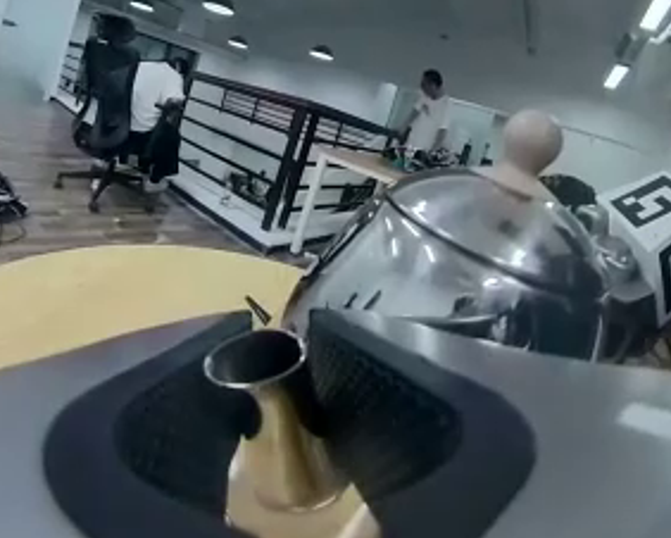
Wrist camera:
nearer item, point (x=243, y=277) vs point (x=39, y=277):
Point (x=39, y=277)
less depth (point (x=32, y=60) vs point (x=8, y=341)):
Point (x=8, y=341)
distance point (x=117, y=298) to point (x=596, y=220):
17.5 in
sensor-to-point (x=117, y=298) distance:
13.8 in
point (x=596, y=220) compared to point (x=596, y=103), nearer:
Point (x=596, y=220)
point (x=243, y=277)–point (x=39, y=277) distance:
10.1 in
